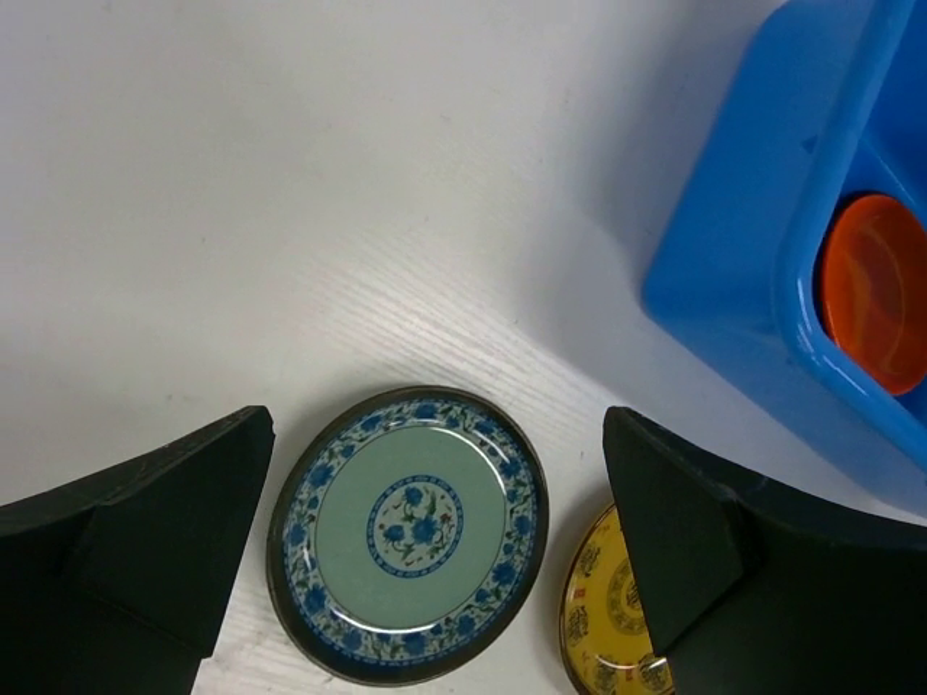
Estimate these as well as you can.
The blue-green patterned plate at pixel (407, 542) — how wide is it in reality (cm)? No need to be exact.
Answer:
From the image, the width of the blue-green patterned plate at pixel (407, 542) is estimated at 15 centimetres.
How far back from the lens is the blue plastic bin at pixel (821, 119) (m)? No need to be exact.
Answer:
The distance between the lens and the blue plastic bin at pixel (821, 119) is 0.26 metres.
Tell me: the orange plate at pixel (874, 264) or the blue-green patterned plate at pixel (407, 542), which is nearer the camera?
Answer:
Measured from the camera, the closer of the orange plate at pixel (874, 264) and the blue-green patterned plate at pixel (407, 542) is the blue-green patterned plate.
